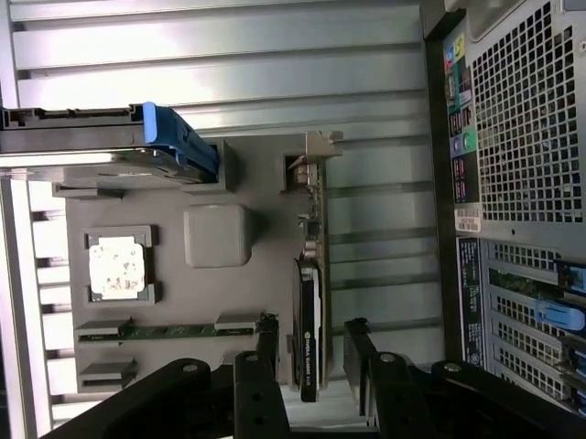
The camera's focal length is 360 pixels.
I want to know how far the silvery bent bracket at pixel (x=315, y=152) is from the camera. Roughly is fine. It's 18 centimeters away.
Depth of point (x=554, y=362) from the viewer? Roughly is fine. 22 centimeters from the camera.
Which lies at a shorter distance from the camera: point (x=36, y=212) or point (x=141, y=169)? Pretty sure it's point (x=141, y=169).
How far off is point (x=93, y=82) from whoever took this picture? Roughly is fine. It's 30 centimeters away.
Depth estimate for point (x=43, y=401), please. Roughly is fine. 31 centimeters, roughly.
